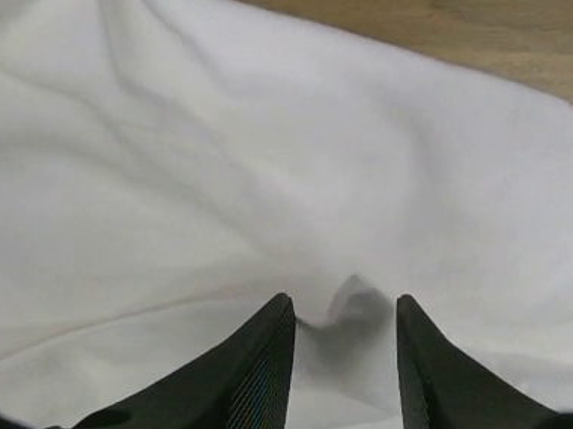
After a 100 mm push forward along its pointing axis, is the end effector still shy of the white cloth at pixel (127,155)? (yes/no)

no

